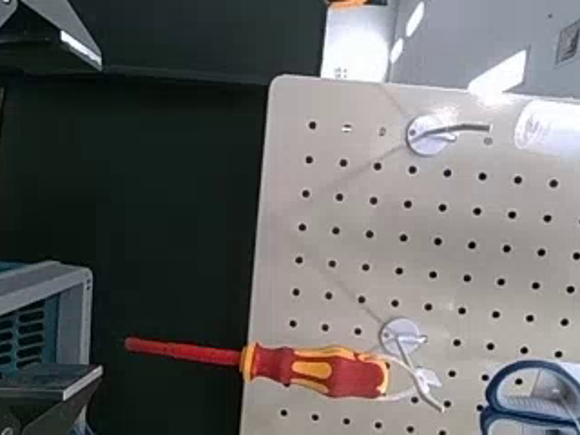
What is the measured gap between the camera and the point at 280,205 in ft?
1.118

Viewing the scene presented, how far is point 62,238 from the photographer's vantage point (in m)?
0.379

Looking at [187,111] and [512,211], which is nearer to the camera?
[512,211]

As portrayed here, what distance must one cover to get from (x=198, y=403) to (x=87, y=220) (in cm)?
20.8

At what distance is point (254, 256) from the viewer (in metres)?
0.368

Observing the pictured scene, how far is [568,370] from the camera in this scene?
25.4 cm

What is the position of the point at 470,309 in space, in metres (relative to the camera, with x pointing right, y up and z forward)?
(0.155, -0.079, 0.336)

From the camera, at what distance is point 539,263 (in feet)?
1.074

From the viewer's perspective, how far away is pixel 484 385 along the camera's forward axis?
0.341 m

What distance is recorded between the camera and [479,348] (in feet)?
1.111

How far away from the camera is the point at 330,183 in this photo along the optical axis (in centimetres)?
33.5

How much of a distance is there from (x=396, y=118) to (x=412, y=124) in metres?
0.014

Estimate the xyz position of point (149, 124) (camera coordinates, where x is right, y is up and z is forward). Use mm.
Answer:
(-131, 87, 367)

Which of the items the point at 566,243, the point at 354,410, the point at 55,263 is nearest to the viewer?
the point at 55,263

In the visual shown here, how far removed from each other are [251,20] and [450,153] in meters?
0.213

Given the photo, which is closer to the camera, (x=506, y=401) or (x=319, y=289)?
(x=506, y=401)

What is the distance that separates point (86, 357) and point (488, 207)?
0.339 metres

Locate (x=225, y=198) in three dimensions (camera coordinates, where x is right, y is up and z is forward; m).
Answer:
(-0.060, 0.018, 0.366)

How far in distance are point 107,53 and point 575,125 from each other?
0.374 metres

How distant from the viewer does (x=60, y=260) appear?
38.0 cm

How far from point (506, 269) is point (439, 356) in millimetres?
95

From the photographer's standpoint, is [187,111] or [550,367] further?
[187,111]

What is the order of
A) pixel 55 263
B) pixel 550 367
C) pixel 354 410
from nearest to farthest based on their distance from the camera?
pixel 550 367 < pixel 55 263 < pixel 354 410
